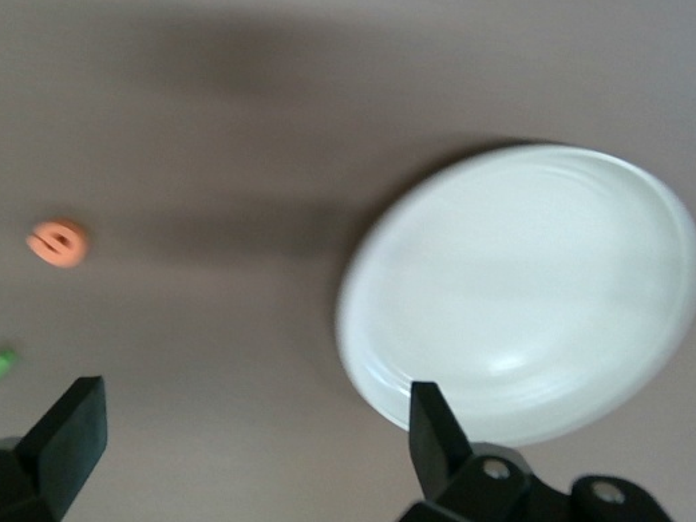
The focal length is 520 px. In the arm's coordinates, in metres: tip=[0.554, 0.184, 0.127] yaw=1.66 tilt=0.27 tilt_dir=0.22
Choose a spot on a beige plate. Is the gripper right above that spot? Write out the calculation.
Beige plate: pixel (521, 288)
Where the gripper would land: (264, 222)
Offset right in the image ≈ 0.149 m
Offset up in the image ≈ -0.046 m
Image right, in the arm's axes = (cos(yaw), sin(yaw)) = (cos(1.66), sin(1.66)) = (-0.089, 0.996)
Image up, in the arm's axes = (-sin(yaw), cos(yaw)) = (-0.996, -0.089)
Move = offset right × image right + offset up × image up = 0.149 × (-0.089, 0.996) + (-0.046) × (-0.996, -0.089) = (0.033, 0.152) m
New position = tip + move = (0.554, 0.184) + (0.033, 0.152) = (0.587, 0.336) m
Distance to move = √(0.033² + 0.152²) = 0.156 m
Lined up (within 0.02 m)? 0.156 ≥ 0.02, so no
